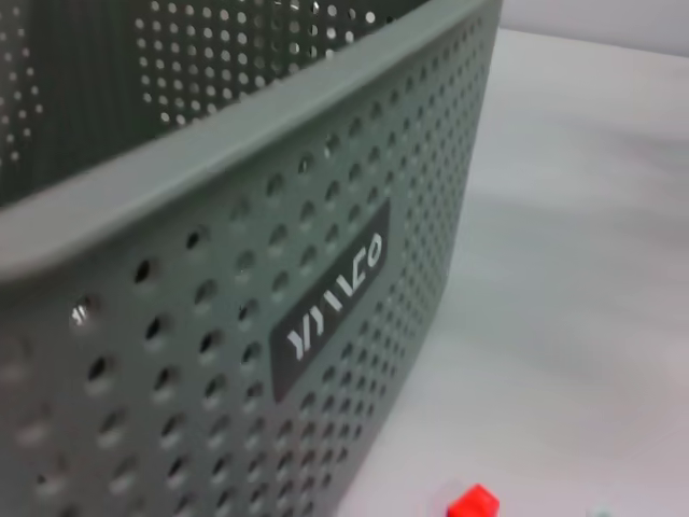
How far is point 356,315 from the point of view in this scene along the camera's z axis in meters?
0.168

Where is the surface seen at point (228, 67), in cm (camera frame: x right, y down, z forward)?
(-5.8, -10.4, 34.9)

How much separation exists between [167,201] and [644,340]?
28.3cm

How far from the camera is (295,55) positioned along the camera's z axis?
1.082 feet

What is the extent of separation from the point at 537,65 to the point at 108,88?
44.9 centimetres

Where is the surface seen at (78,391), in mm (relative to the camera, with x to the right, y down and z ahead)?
(-33, 16, 85)

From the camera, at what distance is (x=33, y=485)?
8.3 centimetres

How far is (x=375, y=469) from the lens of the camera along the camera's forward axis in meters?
0.238

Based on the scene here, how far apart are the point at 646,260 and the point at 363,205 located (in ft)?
0.886

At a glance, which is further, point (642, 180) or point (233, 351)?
point (642, 180)

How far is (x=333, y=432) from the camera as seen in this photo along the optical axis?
6.98 inches

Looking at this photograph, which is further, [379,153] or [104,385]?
[379,153]

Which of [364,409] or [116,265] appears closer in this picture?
[116,265]

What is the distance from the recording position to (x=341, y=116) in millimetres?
126

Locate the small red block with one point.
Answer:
(473,502)

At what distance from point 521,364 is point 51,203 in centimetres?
25.0

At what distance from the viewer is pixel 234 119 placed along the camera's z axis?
0.301 ft

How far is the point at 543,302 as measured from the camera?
1.075 ft
